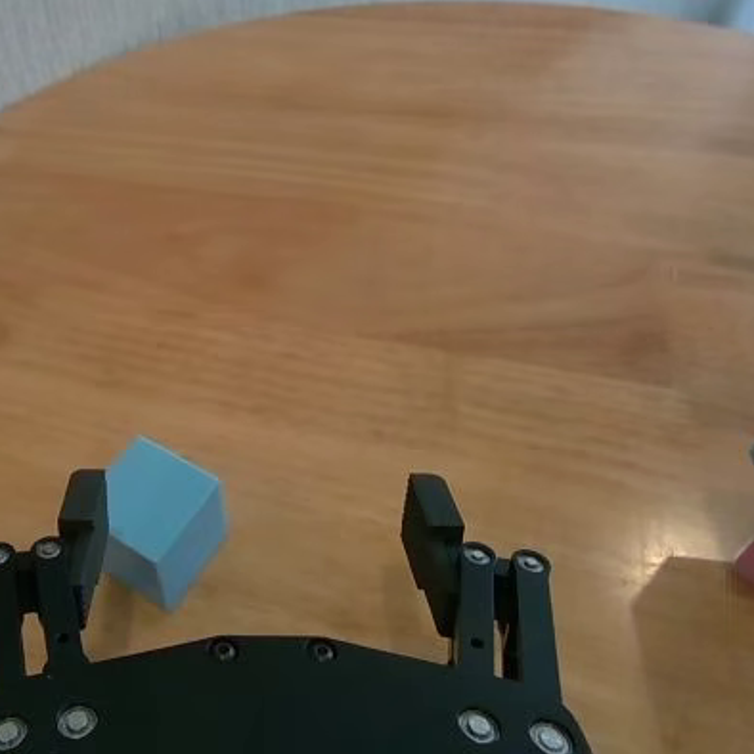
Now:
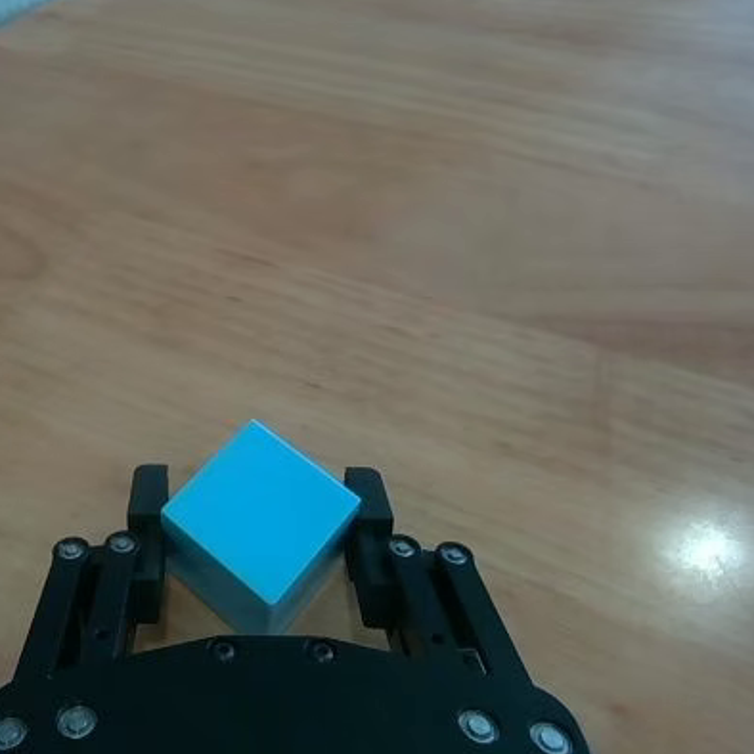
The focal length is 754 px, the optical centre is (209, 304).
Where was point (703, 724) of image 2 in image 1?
hidden
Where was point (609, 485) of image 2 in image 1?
[457, 452]
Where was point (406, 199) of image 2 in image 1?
[295, 254]
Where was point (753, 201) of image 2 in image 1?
[562, 230]
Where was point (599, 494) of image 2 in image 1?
[450, 460]
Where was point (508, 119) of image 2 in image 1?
[373, 183]
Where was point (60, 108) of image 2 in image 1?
[8, 206]
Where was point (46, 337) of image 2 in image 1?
[12, 390]
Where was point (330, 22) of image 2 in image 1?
[227, 117]
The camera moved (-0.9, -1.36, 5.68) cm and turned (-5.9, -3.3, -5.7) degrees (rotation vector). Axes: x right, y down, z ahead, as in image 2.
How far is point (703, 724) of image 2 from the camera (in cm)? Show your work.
Match in image 1: hidden, so can't triangulate
Estimated depth ~ 15.2 cm
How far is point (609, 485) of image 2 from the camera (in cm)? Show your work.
Match in image 1: (457, 452)
Lens distortion: small
Corrected for the turn = (457, 452) rotated by (5.9, 3.3, 5.7) degrees = (489, 401)
Parallax in x = 489 - 609 = -120 px
Pixels from centre = 489 - 209 = 280 px
Depth = (focal length * move right - pixels from centre * move ahead) / parallax = (754 * (-0.9) - 280 * 5.68) / (-120) = (-678.6 - 1590.4) / (-120) = -2269 / (-120) = 18.9 cm
